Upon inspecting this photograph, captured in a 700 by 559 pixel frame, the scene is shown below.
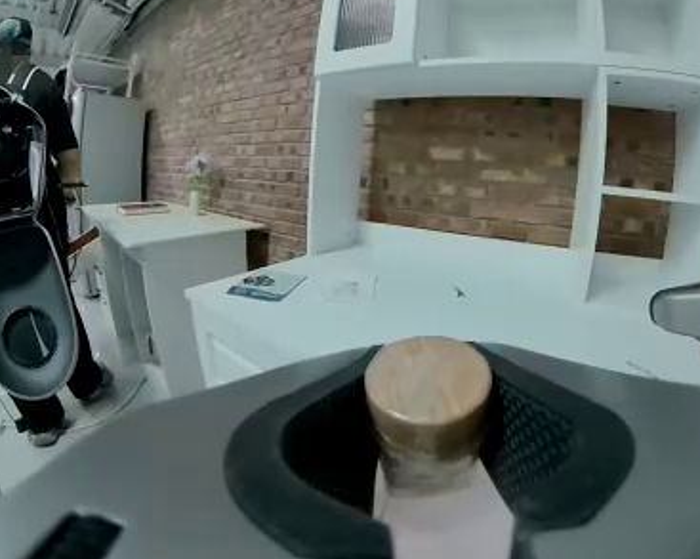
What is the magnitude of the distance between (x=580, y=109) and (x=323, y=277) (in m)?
0.87

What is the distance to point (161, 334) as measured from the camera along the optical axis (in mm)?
1110

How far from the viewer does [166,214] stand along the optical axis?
148.3 centimetres

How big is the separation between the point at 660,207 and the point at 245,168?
1763 millimetres

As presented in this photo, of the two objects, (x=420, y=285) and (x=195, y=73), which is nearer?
(x=420, y=285)

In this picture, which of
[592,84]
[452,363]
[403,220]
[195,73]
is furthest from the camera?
[195,73]

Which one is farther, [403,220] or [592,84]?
[403,220]

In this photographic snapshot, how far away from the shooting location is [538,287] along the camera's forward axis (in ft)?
1.98

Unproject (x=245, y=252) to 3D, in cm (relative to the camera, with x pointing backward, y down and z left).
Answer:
(-135.6, -11.3, 49.1)

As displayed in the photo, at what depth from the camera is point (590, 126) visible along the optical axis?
0.43 m

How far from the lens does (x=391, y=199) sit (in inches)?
39.17

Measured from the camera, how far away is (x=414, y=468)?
95 mm

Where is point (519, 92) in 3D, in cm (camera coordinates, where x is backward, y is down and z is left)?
(-58.3, -50.3, -45.5)

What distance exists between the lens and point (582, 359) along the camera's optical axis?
0.34 metres

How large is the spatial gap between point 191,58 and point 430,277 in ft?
7.21

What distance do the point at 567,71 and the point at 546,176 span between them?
0.35m

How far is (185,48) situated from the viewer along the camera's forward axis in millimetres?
1610

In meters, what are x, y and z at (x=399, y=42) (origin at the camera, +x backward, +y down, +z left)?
(-0.513, -0.541, -0.093)

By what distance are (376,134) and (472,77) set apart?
46.6 centimetres

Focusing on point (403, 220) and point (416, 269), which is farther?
point (403, 220)

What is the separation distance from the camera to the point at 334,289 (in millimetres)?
625

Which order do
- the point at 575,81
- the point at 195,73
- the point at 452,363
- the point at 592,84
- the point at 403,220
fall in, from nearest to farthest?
the point at 452,363 → the point at 592,84 → the point at 575,81 → the point at 403,220 → the point at 195,73

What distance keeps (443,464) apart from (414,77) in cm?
78.4
